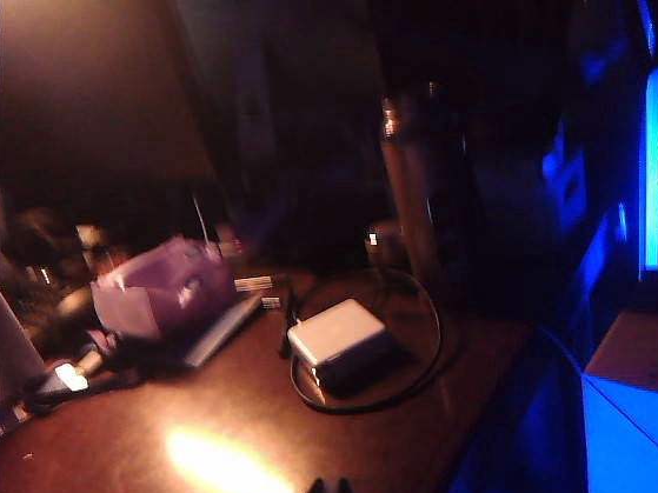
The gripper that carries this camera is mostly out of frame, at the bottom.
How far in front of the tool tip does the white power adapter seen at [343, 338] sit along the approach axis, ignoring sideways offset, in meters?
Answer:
0.34 m along the approach axis.
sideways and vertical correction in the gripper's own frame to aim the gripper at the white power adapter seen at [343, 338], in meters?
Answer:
The gripper should go 0.03 m to the left and 0.23 m down.
